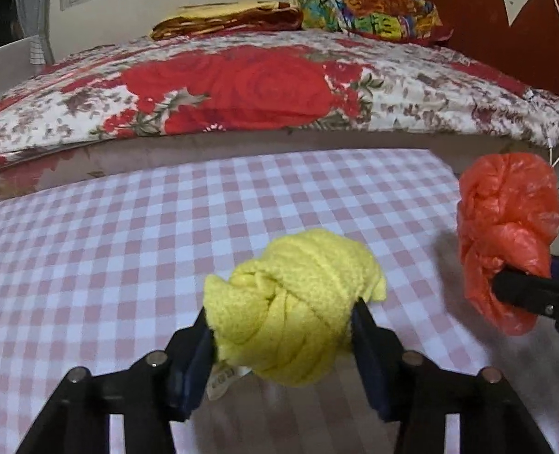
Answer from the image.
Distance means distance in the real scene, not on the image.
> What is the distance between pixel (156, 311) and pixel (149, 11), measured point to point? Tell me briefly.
Around 1876 millimeters, point to point.
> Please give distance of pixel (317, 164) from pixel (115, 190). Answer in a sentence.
I get 218 millimeters.
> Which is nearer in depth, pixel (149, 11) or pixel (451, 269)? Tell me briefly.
Pixel (451, 269), I think.
